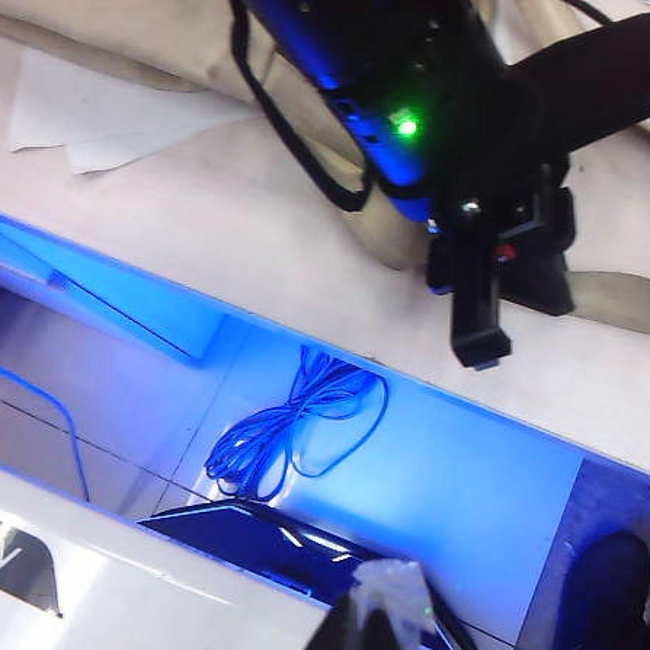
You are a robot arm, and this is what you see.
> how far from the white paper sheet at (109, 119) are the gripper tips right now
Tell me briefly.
Close to 0.383m.
